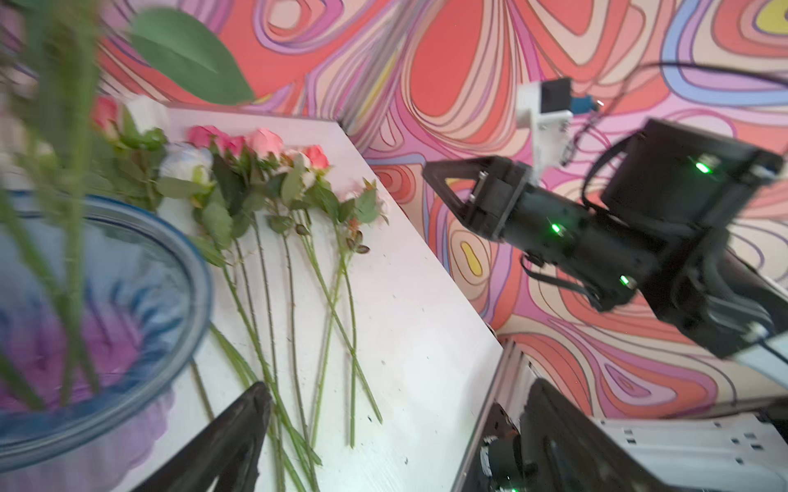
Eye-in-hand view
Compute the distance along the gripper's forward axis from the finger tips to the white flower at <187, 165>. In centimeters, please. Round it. about 30 cm
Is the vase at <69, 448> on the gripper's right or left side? left
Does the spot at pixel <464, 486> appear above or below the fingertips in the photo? below
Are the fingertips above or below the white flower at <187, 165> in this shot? below
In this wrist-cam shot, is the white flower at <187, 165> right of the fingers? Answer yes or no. no
